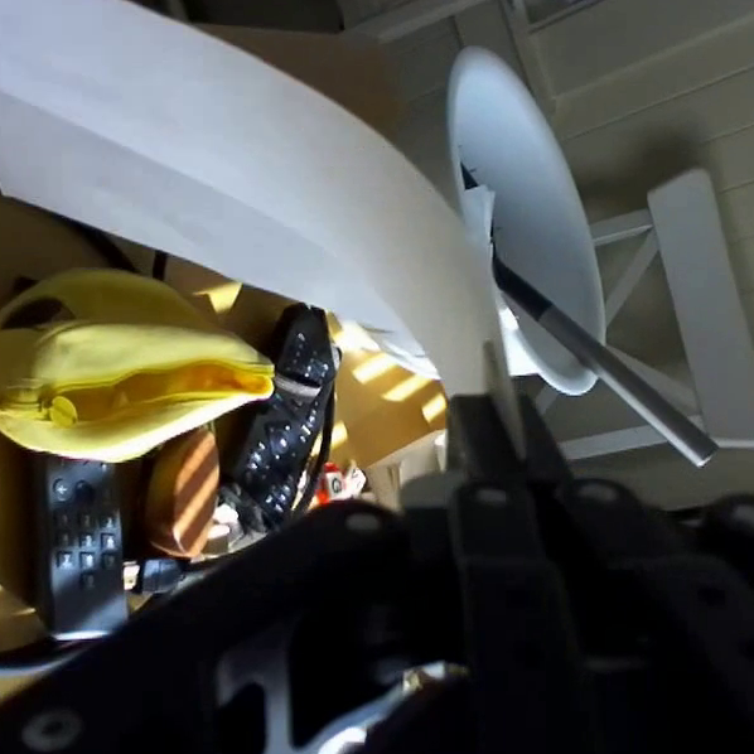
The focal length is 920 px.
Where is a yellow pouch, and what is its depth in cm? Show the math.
Location: (107, 371)
Opposite edges: (73, 270), (154, 447)
Span in the image = sqrt((154 - 73)**2 + (447 - 270)**2) = 195 px
True span ~ 9.5 cm
Depth = focal length * true span / span in the image = 920 * 9.5 / 195 = 44.8 cm
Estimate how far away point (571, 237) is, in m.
0.782
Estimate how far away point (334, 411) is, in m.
0.639
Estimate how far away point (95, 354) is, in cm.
41.5
